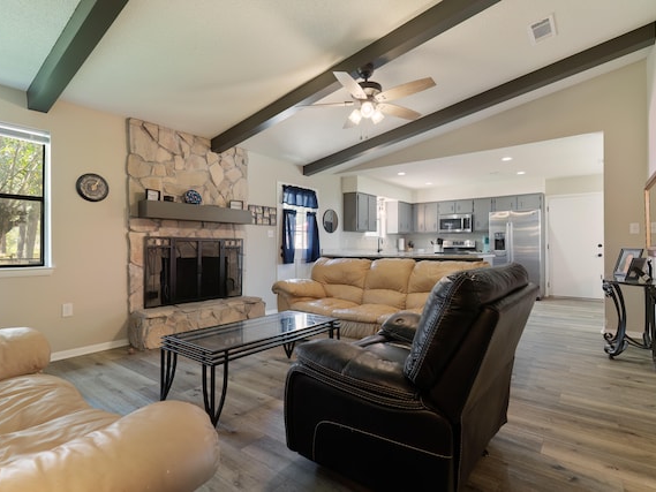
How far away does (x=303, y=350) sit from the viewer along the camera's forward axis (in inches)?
66.7

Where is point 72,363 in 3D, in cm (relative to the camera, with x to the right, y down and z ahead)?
(-240, 110, 330)

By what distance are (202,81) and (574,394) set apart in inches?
164

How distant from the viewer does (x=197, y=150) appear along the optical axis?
181 inches

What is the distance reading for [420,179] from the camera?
7.36 meters

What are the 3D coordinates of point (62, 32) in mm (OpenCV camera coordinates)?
(-1974, -1590, 2618)

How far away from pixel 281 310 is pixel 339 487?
9.00 ft

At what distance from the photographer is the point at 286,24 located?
9.19ft

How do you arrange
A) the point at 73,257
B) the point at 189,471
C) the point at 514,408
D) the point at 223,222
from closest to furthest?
the point at 189,471 < the point at 514,408 < the point at 73,257 < the point at 223,222

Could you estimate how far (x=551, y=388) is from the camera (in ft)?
8.72

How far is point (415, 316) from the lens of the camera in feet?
7.90

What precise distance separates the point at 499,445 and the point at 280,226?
14.4 feet

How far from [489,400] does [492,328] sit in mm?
617

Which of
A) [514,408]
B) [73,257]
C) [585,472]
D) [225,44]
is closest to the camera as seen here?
[585,472]

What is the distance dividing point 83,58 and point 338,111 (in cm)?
267

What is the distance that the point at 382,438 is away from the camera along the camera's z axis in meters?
1.42

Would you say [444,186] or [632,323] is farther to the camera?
[444,186]

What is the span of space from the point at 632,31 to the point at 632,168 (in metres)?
1.46

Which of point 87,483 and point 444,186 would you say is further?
point 444,186

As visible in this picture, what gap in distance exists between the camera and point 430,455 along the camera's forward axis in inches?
51.8

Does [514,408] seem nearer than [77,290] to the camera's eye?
Yes

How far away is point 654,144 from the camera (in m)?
3.41

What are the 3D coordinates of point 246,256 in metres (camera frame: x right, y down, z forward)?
(-1.21, 0.15, 5.17)
